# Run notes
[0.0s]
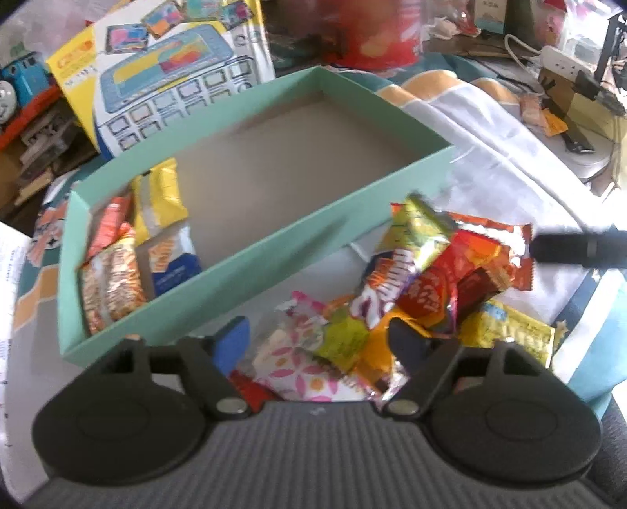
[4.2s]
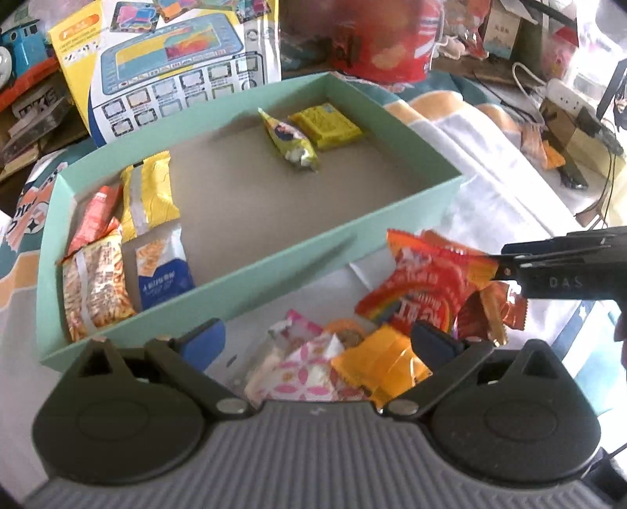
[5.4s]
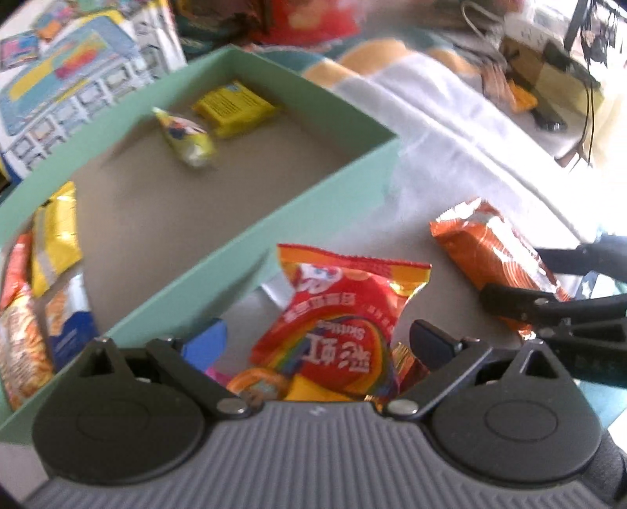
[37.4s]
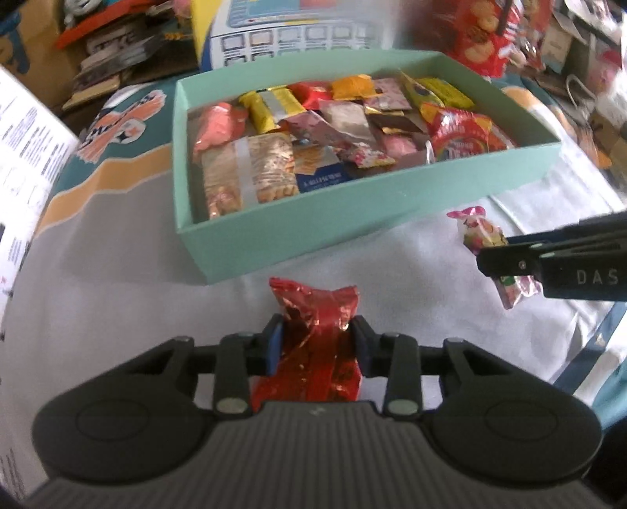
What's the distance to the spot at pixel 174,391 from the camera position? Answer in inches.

about 2.4 inches

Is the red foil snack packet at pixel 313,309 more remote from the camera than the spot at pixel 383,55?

no

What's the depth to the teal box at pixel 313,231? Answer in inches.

about 7.3 inches

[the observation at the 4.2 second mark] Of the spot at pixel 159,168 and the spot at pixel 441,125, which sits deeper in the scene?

the spot at pixel 441,125

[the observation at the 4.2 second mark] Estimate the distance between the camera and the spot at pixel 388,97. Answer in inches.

about 15.4 inches

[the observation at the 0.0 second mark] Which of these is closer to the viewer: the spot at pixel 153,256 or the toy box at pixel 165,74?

the spot at pixel 153,256

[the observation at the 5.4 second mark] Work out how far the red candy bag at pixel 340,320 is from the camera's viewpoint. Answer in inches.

about 5.7 inches

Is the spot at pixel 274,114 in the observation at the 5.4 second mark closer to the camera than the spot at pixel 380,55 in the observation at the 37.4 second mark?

yes

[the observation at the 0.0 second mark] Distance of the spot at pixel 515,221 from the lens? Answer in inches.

about 9.5 inches

